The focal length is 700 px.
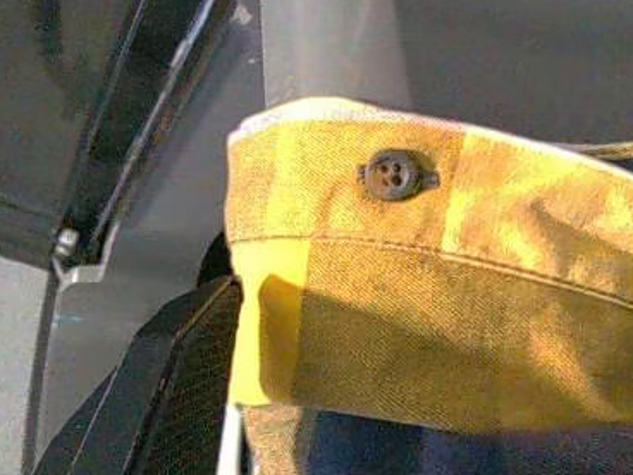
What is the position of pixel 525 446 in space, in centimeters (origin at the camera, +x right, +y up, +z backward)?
(3.1, -3.1, -10.3)

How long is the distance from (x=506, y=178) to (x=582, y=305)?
0.024 m

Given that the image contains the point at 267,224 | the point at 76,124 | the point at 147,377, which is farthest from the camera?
the point at 76,124

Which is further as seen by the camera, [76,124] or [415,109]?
[76,124]

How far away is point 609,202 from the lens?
109 millimetres

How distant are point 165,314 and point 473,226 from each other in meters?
0.047

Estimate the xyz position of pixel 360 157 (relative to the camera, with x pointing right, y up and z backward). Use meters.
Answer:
(0.007, 0.012, -0.107)

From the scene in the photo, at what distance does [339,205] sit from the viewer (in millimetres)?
108

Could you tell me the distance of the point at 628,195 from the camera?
109 mm

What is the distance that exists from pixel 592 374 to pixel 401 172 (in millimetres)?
44

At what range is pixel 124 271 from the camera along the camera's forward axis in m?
0.527

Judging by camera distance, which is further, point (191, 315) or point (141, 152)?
point (141, 152)

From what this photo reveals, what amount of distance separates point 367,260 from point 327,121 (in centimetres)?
2.2

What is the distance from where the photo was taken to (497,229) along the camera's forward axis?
10.7 cm

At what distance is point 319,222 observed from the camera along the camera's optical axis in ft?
0.357

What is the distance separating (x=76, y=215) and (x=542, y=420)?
428 mm

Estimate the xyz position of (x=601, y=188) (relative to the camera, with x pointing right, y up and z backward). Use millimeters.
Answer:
(46, 8, -108)

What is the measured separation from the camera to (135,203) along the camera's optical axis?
1.502 ft

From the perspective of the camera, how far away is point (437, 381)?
10.6 centimetres

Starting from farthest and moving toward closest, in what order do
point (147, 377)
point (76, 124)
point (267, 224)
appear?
point (76, 124) > point (267, 224) > point (147, 377)

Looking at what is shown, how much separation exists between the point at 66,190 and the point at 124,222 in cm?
4.2

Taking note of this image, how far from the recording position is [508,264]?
0.107 meters

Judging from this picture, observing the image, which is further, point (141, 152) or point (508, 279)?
point (141, 152)
